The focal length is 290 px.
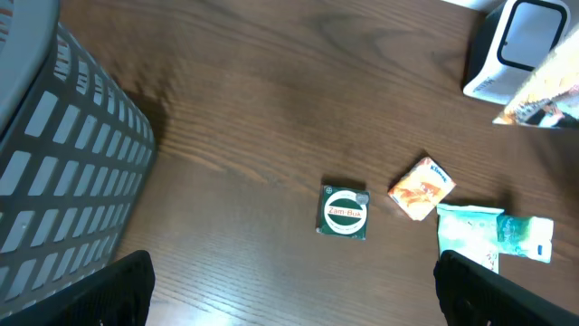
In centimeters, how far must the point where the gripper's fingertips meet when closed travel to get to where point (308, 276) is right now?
32.2

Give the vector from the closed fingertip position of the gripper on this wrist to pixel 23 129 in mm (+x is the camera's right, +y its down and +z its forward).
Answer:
(-146, -53, 65)

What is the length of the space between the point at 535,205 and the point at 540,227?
0.103 meters

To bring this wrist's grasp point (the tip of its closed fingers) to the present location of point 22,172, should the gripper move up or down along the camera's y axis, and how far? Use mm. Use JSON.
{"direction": "up", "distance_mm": 28}

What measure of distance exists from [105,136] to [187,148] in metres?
0.162

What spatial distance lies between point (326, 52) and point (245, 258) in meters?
0.319

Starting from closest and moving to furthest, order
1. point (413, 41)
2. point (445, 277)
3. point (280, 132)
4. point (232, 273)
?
point (445, 277)
point (232, 273)
point (280, 132)
point (413, 41)

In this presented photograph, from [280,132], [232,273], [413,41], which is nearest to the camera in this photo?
[232,273]

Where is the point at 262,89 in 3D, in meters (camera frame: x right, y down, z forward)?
(-0.041, -0.108, 0.427)

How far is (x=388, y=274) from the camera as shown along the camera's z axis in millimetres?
400

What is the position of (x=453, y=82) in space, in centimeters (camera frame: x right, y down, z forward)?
(24.9, -12.3, 44.7)

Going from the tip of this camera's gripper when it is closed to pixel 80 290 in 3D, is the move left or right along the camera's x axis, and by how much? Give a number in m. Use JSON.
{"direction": "left", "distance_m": 0.050}

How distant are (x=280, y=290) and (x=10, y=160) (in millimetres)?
317

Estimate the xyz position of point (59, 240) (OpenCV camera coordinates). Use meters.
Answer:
(-0.188, 0.062, 0.235)

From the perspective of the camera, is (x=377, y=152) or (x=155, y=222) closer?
(x=155, y=222)

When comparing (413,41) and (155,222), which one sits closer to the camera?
(155,222)

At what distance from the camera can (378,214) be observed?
411 millimetres

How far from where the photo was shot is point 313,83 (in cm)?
43.3

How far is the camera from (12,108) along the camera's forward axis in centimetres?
13.5

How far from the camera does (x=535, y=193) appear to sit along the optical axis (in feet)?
1.407

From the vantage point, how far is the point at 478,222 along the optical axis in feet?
1.271

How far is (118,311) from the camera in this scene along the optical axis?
3.26 inches

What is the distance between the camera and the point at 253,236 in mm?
397

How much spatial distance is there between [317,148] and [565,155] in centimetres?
38.0

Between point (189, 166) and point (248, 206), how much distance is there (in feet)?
0.322

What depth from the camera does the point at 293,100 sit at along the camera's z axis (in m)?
0.428
